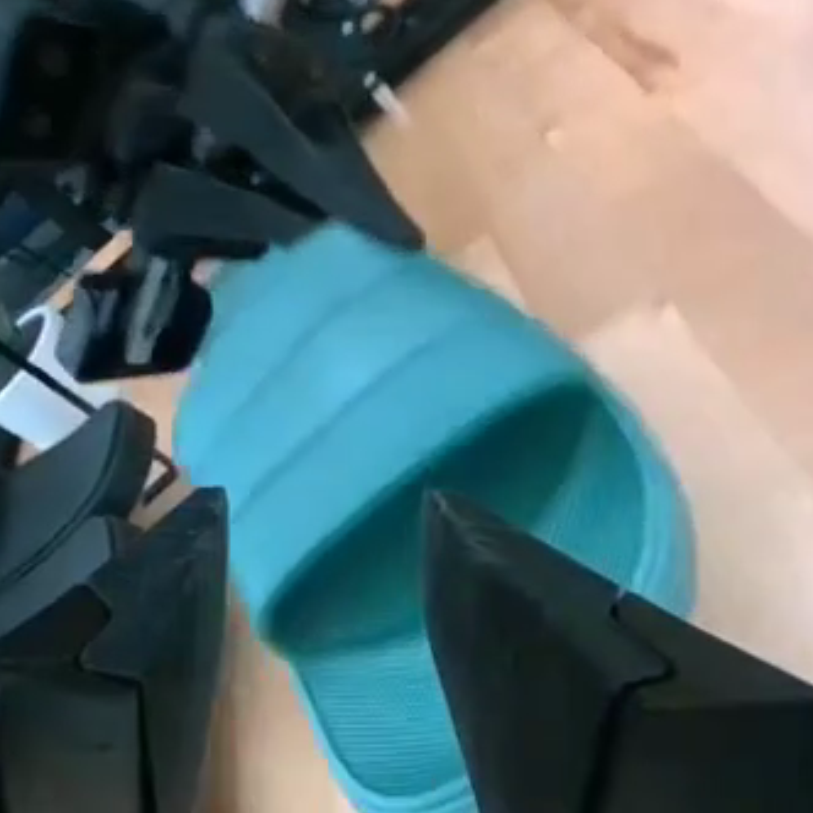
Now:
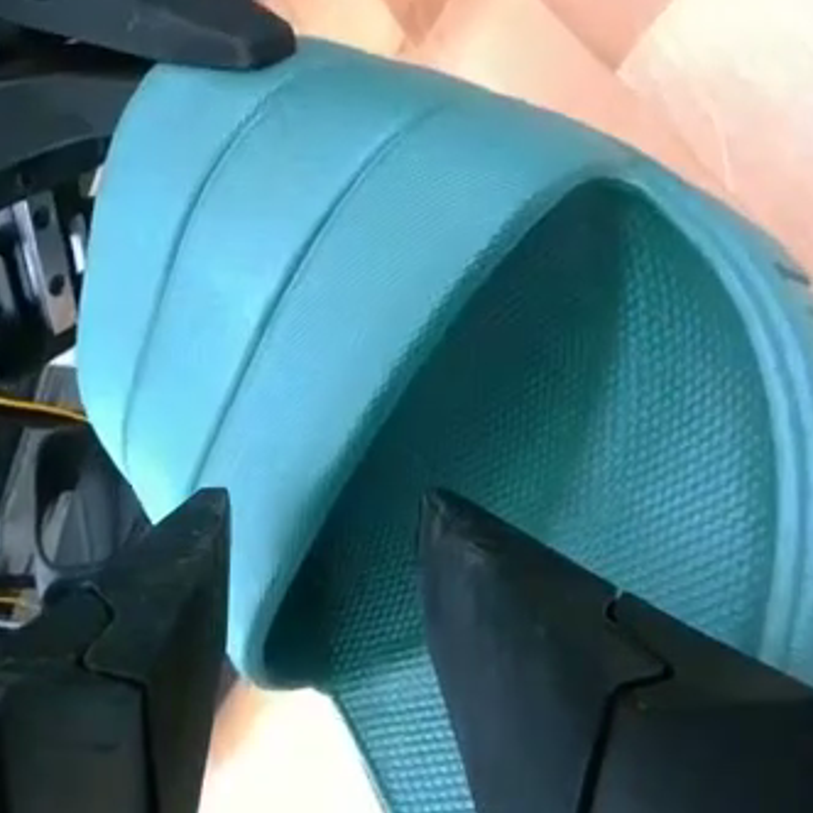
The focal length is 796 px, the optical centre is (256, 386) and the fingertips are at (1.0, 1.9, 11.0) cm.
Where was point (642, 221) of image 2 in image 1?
[600, 422]
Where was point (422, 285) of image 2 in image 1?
[449, 415]
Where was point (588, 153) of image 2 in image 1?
[575, 365]
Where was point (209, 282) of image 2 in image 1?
[312, 371]
